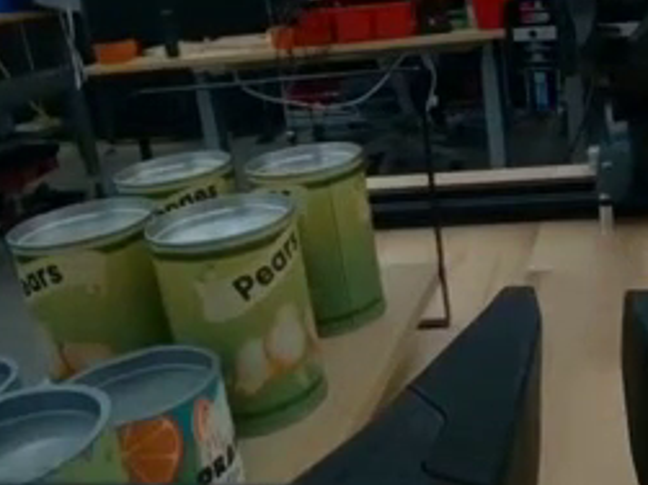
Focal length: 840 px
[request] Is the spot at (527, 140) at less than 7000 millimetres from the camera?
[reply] Yep
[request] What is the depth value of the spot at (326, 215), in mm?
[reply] That's 488 millimetres.
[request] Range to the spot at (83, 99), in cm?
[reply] Maybe 492.0 centimetres.
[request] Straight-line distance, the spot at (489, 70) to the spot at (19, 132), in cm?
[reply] About 283.7 centimetres, straight-line.
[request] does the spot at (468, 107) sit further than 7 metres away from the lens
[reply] Nope
